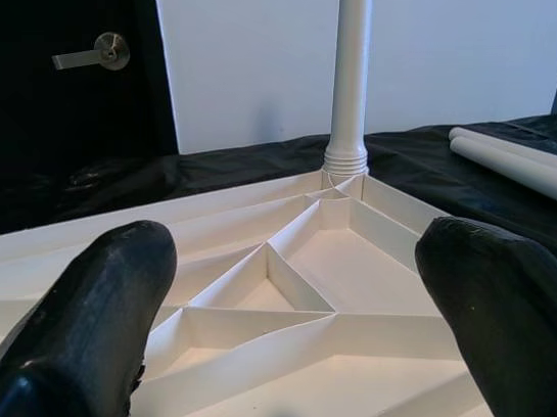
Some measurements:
the point at (354, 401) distance from viewpoint (centimeters) = 21.0
closest between the point at (486, 309) and the standing leg = point at (486, 309)
